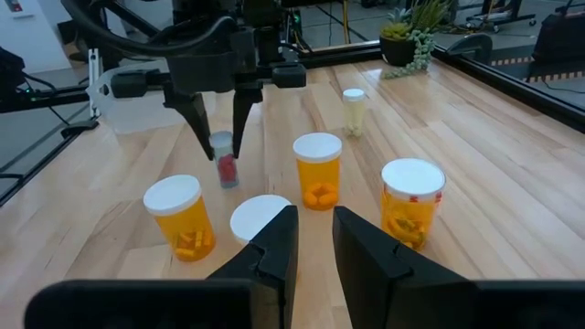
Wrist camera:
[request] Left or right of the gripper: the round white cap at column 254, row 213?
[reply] left
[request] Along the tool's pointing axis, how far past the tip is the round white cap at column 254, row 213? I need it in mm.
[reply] 83
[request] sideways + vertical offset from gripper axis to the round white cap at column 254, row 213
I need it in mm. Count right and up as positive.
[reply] (-34, -46)
